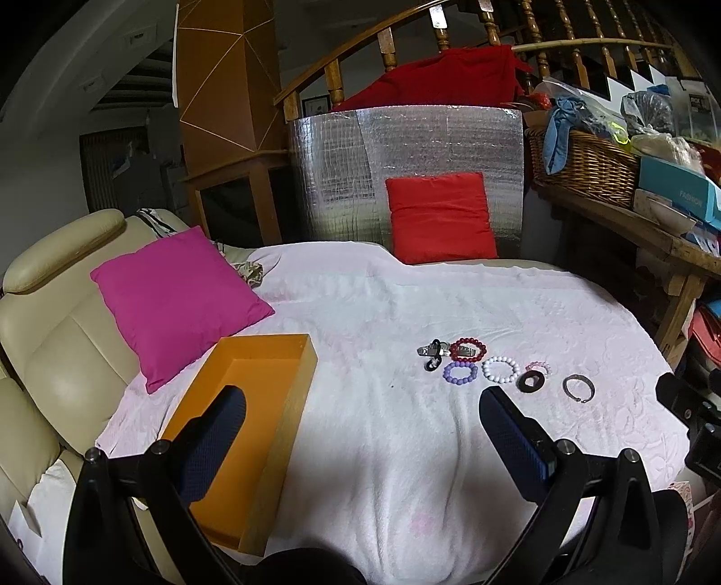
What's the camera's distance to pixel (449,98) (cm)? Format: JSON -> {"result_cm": 83.6}
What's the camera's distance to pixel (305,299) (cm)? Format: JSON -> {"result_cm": 77.0}
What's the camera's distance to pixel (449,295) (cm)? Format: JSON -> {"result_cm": 66.2}
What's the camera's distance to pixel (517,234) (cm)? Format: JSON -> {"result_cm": 108.6}
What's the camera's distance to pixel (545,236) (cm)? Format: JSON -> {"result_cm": 106.4}
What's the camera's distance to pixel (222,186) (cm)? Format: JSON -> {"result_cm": 97.4}
